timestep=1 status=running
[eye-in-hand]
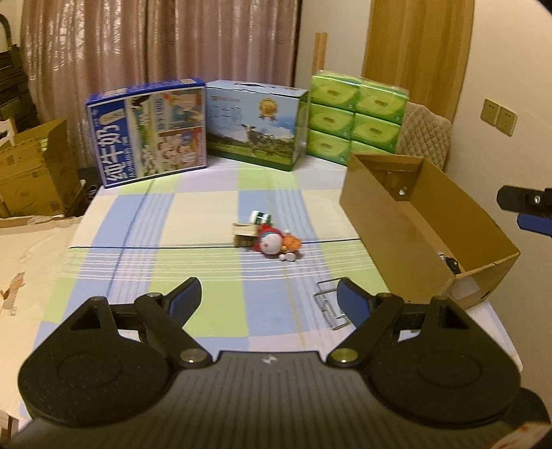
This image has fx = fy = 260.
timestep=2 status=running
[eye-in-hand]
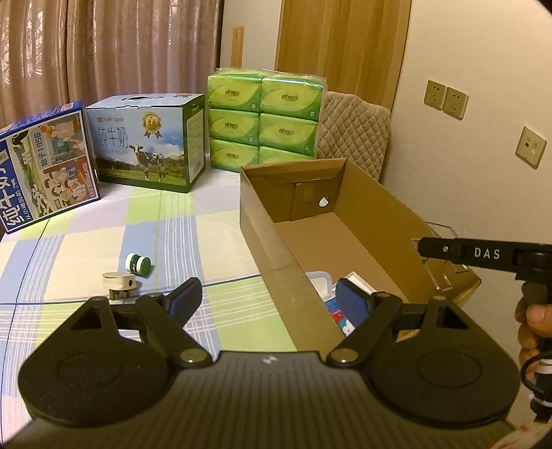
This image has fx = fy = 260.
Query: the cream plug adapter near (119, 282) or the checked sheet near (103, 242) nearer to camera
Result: cream plug adapter
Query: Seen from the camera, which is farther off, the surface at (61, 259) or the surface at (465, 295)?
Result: surface at (61, 259)
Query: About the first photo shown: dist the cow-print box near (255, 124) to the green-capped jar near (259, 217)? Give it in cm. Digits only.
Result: 27.7
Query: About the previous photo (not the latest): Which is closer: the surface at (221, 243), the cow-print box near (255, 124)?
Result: surface at (221, 243)
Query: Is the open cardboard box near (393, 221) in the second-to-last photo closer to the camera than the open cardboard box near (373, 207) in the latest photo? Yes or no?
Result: yes
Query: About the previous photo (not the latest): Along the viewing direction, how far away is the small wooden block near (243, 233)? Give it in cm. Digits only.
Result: 43.6
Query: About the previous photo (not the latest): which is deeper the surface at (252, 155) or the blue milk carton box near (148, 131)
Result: surface at (252, 155)
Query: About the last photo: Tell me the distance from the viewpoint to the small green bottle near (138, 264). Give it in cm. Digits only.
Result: 35.8
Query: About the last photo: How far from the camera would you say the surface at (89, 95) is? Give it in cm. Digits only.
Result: 104.1
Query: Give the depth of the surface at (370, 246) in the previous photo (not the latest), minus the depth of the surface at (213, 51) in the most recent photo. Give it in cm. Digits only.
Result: -74.1
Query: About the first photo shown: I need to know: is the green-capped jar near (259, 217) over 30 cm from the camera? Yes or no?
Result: yes
